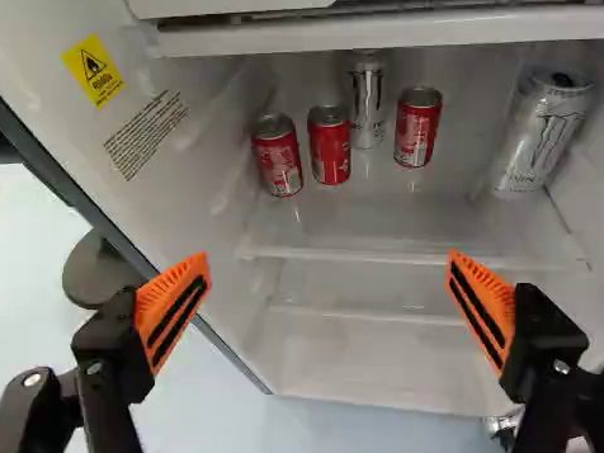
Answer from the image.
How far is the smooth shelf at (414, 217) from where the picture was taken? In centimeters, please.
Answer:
It's roughly 59.2 centimeters from the lens.
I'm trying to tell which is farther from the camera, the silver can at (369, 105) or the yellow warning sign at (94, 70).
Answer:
The silver can is further away.
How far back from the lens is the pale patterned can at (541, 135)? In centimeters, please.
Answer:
Looks like 31.7 centimeters.
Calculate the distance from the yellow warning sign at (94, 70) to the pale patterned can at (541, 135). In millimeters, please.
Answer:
Somewhere around 389 millimeters.
